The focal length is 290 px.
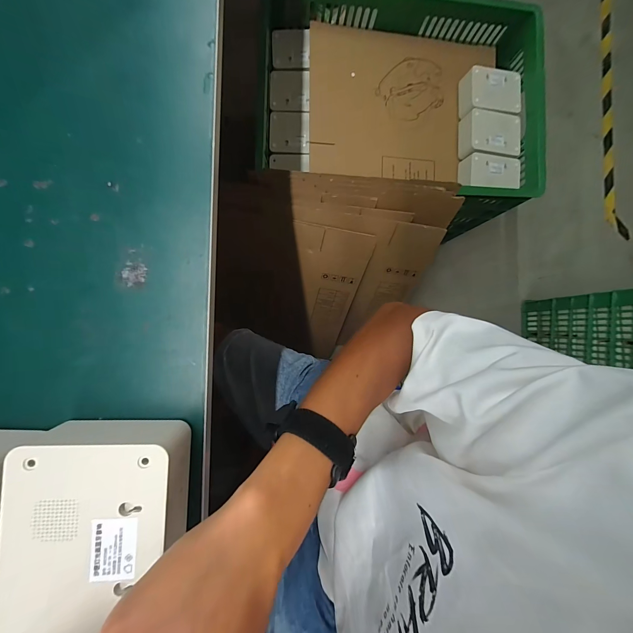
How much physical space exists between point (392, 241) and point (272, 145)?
1.228ft

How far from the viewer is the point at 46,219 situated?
0.25 meters

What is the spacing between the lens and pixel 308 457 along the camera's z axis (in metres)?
0.20

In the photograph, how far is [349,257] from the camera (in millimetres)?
695

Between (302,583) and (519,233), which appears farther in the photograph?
(519,233)

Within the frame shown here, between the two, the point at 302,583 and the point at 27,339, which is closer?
the point at 27,339

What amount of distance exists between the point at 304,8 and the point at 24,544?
100.1 cm

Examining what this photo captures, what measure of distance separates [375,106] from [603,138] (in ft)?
3.27

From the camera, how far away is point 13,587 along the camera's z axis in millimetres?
192

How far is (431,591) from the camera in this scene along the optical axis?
20.7 centimetres

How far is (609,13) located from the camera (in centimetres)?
109.5

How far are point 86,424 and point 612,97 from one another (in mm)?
1822

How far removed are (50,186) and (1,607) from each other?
30.6 centimetres

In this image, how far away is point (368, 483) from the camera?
1.029ft

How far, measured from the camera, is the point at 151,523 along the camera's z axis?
0.20 metres

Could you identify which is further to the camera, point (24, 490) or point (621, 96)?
point (621, 96)

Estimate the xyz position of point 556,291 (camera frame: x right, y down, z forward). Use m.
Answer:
(0.876, -0.093, 1.073)

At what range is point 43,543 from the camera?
194mm

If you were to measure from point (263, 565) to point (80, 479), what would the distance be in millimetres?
139

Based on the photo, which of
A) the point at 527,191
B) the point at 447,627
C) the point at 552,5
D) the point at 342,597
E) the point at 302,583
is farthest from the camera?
the point at 552,5

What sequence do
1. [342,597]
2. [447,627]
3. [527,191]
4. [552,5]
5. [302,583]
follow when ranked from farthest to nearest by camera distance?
[552,5], [527,191], [302,583], [342,597], [447,627]

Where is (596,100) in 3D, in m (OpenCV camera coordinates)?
(1.048, -0.809, 1.101)

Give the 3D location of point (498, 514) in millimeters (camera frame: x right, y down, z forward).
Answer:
(107, 116, 173)
